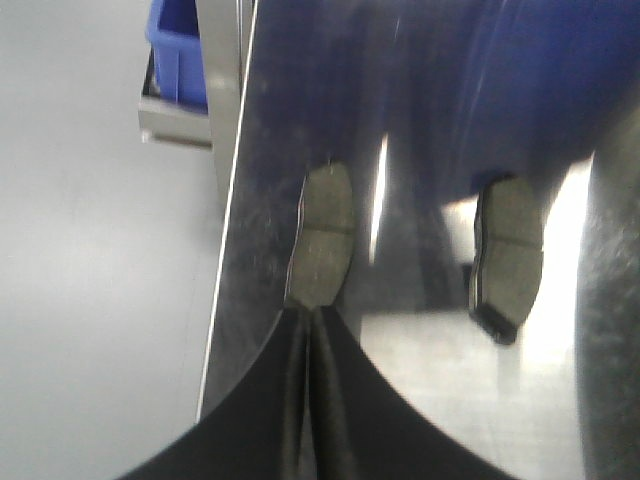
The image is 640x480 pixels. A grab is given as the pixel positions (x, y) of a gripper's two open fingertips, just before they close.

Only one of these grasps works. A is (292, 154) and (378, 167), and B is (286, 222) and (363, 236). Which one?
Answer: B

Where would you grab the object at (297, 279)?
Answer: [[278, 225], [370, 242]]

